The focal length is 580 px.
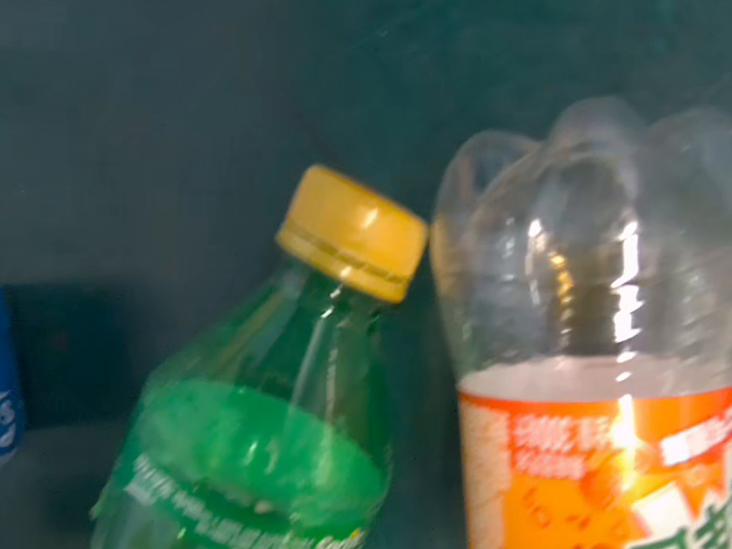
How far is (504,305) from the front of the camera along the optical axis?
0.346 ft

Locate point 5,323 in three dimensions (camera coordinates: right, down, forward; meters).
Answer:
(-0.101, 0.015, 0.183)

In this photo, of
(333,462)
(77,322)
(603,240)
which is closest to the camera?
(603,240)

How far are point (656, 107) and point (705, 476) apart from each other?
0.087 m

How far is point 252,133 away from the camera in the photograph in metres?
0.177

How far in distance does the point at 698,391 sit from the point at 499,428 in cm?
3.4

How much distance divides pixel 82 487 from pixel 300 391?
0.384 feet

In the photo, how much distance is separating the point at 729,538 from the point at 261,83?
154mm

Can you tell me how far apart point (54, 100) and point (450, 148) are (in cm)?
12.1

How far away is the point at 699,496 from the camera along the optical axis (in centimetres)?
8.8

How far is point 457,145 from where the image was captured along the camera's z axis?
157mm

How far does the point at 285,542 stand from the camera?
0.381 feet

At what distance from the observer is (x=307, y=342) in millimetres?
124

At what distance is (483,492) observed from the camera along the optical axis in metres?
0.105

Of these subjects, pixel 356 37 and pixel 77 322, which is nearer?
pixel 356 37

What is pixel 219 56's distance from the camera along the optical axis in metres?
0.180

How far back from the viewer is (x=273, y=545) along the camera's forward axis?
0.116 meters

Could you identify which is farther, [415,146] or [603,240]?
[415,146]

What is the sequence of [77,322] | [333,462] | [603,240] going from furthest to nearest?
[77,322], [333,462], [603,240]

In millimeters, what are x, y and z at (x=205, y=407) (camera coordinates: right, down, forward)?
(-32, 26, 122)

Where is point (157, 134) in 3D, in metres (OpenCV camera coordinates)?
(-0.058, -0.035, 0.187)

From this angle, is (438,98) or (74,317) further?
(74,317)

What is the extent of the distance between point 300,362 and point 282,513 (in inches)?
1.13
